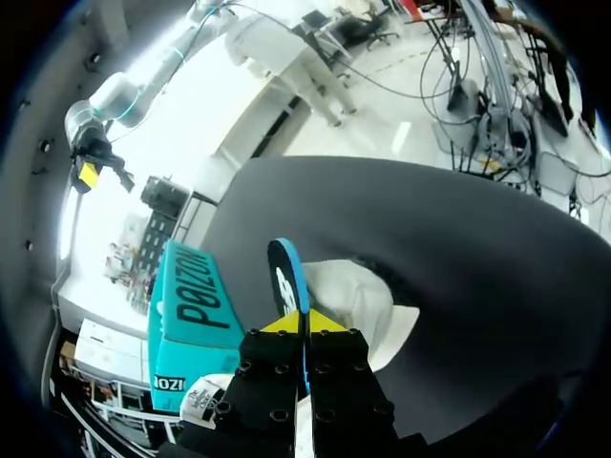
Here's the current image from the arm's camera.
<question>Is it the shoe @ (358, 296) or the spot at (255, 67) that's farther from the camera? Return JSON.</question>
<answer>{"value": "spot at (255, 67)"}</answer>
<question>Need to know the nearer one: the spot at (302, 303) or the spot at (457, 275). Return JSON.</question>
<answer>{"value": "spot at (302, 303)"}</answer>
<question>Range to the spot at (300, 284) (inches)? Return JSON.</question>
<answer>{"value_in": 4.6}</answer>
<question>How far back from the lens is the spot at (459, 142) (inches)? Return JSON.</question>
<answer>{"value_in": 24.8}</answer>
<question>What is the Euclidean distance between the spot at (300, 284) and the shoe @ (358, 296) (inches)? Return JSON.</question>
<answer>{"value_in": 1.5}</answer>
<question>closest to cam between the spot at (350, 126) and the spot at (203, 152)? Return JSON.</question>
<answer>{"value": "spot at (350, 126)"}</answer>
